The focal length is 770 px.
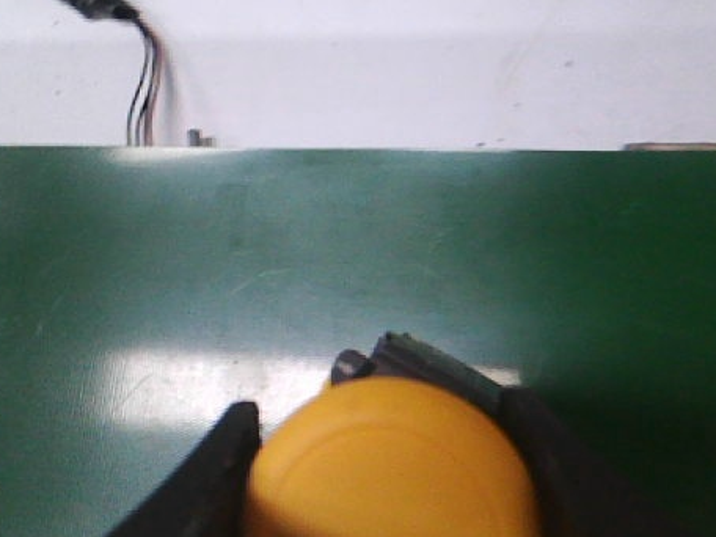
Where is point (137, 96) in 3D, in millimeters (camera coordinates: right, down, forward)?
(-100, -78, 352)

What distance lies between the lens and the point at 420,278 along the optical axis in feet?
0.791

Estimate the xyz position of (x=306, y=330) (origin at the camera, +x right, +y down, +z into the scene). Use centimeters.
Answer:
(-1.6, 2.0, 24.5)

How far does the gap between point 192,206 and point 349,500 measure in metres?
0.187

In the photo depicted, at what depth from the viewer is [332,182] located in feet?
0.824

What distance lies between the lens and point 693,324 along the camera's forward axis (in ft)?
0.733

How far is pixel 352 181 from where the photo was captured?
0.820 ft

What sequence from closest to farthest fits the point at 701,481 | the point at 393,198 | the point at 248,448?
the point at 248,448 < the point at 701,481 < the point at 393,198

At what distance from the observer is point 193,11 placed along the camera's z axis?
35.6cm

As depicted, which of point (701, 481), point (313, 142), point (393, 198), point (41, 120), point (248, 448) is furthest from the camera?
point (41, 120)

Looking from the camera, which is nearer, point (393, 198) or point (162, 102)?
point (393, 198)

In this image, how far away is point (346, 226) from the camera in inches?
9.77

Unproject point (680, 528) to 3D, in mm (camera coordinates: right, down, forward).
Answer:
(32, 26, 77)

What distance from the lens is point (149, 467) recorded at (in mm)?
248

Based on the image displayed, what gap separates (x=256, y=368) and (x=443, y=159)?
8.9 cm

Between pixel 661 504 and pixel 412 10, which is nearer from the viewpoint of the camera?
pixel 661 504

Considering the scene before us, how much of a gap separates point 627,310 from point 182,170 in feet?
0.492

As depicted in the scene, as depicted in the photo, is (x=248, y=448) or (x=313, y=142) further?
(x=313, y=142)

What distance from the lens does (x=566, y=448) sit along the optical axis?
9.4 cm

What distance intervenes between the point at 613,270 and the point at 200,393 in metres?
0.134

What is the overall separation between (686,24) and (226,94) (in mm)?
195

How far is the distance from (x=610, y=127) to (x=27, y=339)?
0.755ft

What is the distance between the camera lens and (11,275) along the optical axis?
0.269 meters
